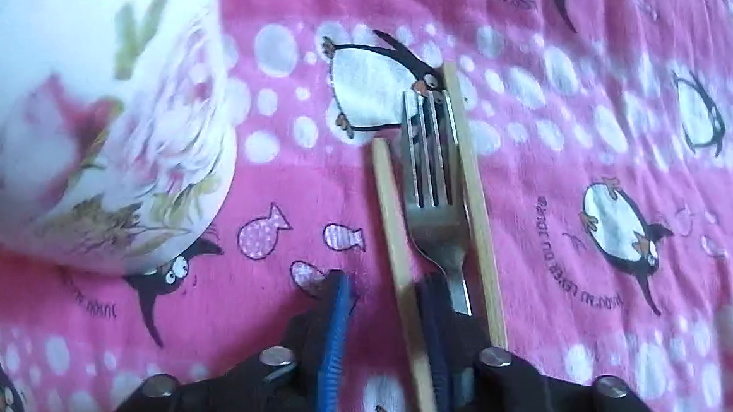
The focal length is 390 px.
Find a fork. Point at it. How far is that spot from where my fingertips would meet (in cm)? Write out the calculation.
Where the fingertips would meet: pixel (381, 295), depth ≈ 13.1 cm
Fork: pixel (431, 177), depth ≈ 14.0 cm
Forward = object depth - fingertip depth = 14.0 - 13.1 = 0.9 cm
Right of the fingertips ≈ 1.8 cm
Down from the fingertips ≈ -4.1 cm
Total distance = sqrt(forward^2 + right^2 + down^2) = sqrt(0.9^2 + 1.8^2 + (-4.1)^2) = 4.6 cm
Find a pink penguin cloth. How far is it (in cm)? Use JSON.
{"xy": [656, 160], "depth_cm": 15.9}
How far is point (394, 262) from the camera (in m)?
0.124
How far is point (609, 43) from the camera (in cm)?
17.0
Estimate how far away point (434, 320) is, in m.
0.097
